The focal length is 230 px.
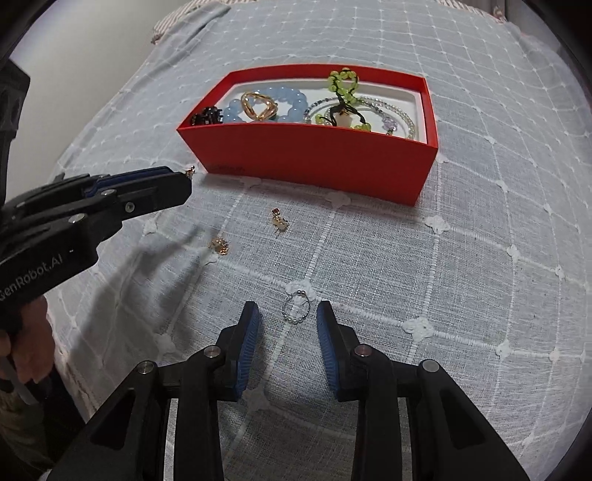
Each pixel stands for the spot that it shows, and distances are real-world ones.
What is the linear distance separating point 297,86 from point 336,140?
9.2 centimetres

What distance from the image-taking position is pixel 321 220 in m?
0.15

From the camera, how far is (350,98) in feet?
0.45

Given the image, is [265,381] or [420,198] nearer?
[265,381]

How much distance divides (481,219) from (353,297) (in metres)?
0.12

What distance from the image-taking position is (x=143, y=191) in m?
0.09

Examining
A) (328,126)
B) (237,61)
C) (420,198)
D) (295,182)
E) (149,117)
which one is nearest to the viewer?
(328,126)

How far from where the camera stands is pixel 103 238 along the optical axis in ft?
0.24

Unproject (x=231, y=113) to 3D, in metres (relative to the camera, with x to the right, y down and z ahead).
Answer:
(-0.048, -0.113, 0.157)

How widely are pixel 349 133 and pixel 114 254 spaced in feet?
0.74

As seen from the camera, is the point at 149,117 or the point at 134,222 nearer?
the point at 134,222

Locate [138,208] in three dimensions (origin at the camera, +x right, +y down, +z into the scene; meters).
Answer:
(-0.075, -0.021, 0.093)

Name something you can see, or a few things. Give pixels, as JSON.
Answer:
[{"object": "small silver beaded ring", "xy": [296, 305]}]

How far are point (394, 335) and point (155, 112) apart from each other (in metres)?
0.46

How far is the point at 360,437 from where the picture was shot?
0.04 m

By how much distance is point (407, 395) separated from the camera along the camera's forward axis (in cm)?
6.3

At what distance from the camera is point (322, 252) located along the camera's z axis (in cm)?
14.1

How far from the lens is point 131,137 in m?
0.28
